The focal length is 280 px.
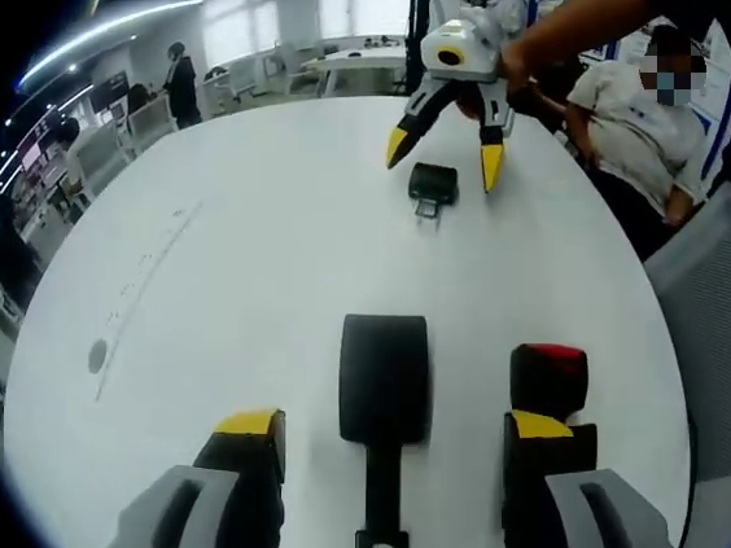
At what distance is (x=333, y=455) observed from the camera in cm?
13.7

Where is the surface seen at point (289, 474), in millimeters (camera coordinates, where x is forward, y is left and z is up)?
(128, 48, -118)

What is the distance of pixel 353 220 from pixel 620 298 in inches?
11.21

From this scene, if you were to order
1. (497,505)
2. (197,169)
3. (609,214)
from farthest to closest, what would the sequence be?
(197,169)
(609,214)
(497,505)

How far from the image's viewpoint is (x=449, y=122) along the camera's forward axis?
0.447 metres

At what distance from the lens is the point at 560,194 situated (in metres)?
0.294

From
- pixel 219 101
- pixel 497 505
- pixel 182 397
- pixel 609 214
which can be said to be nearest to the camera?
pixel 497 505

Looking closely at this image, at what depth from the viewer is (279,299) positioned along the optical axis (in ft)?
0.687

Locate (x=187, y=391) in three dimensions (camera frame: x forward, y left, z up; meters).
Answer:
(0.160, 0.135, -0.085)

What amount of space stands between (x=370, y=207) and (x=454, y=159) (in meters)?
0.160

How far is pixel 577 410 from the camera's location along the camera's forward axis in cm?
11.6

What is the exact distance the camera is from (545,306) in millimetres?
191

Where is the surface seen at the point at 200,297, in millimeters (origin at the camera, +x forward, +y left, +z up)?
(215, 149, -19)

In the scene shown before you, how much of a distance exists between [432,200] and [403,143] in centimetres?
8.2

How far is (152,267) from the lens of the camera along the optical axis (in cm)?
24.6

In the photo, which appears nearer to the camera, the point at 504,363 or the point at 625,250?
the point at 504,363

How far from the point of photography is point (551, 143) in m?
0.420

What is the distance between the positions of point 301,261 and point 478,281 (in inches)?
5.90

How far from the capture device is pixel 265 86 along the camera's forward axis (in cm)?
302.7

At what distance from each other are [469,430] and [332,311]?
125mm

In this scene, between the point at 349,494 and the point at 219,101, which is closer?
the point at 349,494

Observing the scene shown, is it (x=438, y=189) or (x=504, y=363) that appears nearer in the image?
(x=504, y=363)

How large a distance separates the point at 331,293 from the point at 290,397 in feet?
0.275
